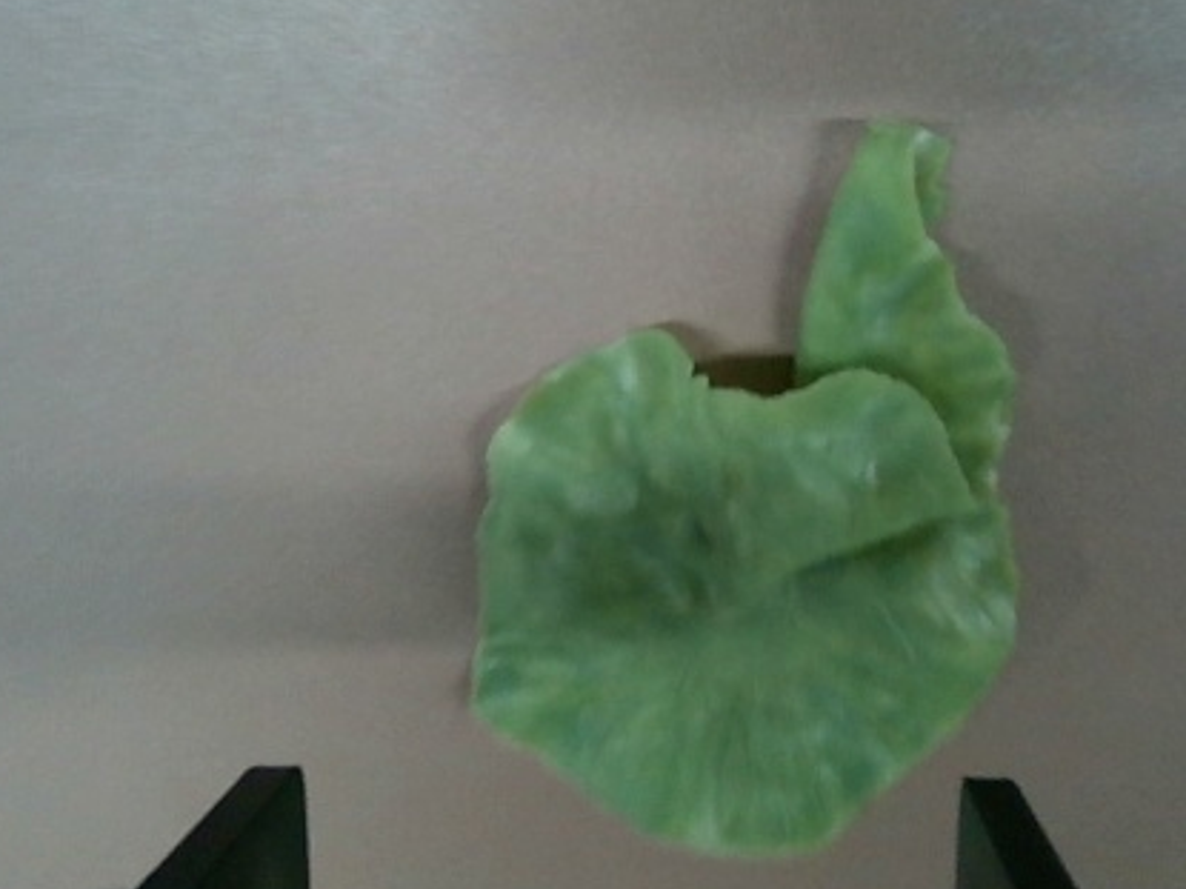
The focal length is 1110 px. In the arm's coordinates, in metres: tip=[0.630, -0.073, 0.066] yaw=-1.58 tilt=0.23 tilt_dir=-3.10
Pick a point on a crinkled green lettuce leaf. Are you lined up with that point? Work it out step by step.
Crinkled green lettuce leaf: pixel (747, 593)
Spot straight below the gripper: (647, 621)
Gap right in the image ≈ 0.020 m
Gap up in the image ≈ 0.006 m
Image right, in the arm's axes = (cos(yaw), sin(yaw)) = (cos(-1.58), sin(-1.58)) = (-0.009, -1.000)
Image up, in the arm's axes = (-sin(yaw), cos(yaw)) = (1.000, -0.009)
Move = gap right · image right + gap up · image up = 0.020 · (-0.009, -1.000) + 0.006 · (1.000, -0.009) = (0.006, -0.020) m
Goal = tip + move = (0.630, -0.073) + (0.006, -0.020) = (0.636, -0.093) m
Distance to move = √(0.006² + (-0.020)²) = 0.021 m
Lined up (within 0.02 m)? 0.021 ≥ 0.02, so no
